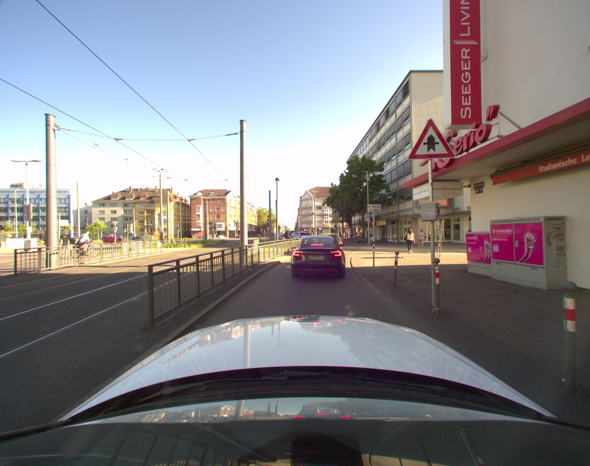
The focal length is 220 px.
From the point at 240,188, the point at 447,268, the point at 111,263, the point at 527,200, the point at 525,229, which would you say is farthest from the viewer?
the point at 111,263

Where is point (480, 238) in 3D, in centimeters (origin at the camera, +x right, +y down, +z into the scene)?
(585, 22, 712)

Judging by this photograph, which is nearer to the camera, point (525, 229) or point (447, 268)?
point (525, 229)

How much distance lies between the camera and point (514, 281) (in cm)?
593

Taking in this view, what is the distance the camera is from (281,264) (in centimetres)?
1056

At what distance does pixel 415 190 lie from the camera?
29.8 ft

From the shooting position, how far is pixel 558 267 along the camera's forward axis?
522cm

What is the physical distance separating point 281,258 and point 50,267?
9.54 m

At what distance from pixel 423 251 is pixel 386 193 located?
56.7 ft

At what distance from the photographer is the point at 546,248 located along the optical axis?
523cm

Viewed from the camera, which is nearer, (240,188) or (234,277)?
(234,277)

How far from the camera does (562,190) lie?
5.25 m

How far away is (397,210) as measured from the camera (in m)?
29.5

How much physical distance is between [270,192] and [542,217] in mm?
23326

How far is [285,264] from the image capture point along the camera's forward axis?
34.9 ft

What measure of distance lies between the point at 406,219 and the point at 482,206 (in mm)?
20930

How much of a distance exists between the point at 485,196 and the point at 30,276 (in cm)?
1589

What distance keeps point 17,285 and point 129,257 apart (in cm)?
757

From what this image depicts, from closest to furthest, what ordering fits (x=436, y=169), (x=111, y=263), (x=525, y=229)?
(x=525, y=229) < (x=436, y=169) < (x=111, y=263)

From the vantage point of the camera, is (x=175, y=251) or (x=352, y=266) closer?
(x=352, y=266)

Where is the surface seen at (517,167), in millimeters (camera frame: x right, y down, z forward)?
(5799, -1693, 5874)

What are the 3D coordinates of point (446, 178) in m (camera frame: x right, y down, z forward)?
(5.29, -1.90, 7.93)

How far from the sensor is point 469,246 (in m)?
7.57
